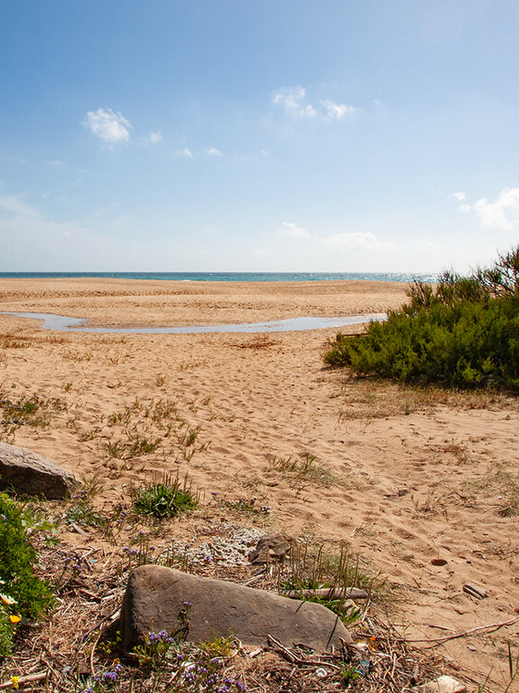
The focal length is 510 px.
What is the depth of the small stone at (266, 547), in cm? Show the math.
Endpoints: (249, 553), (288, 551)
True size ≈ 28.1 cm
Size in the image = sqrt((288 - 249)^2 + (553 - 551)^2) = 39 px
Depth = focal length * true size / size in the image = 510 * 28.1 / 39 = 367.5 cm
